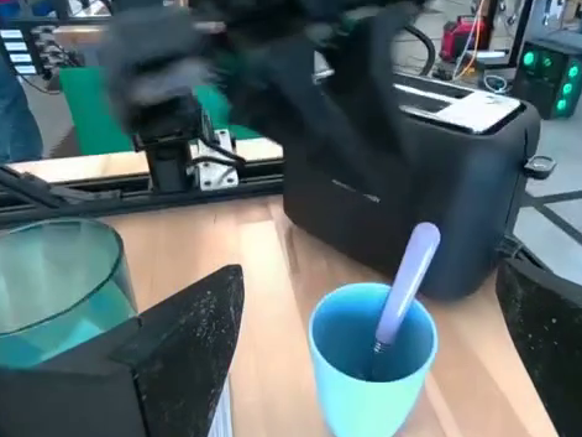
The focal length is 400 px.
The point at column 274, row 243 to the pale lilac handle at column 407, row 284, how far in cm? -> 25
The point at column 169, row 353 to the point at column 199, row 58, how far in cm? -> 12
The point at column 478, row 21 to the point at column 92, row 77, how far in cm? -> 331
The point at column 399, row 376 to the point at column 108, row 307, how far in cm? -> 19
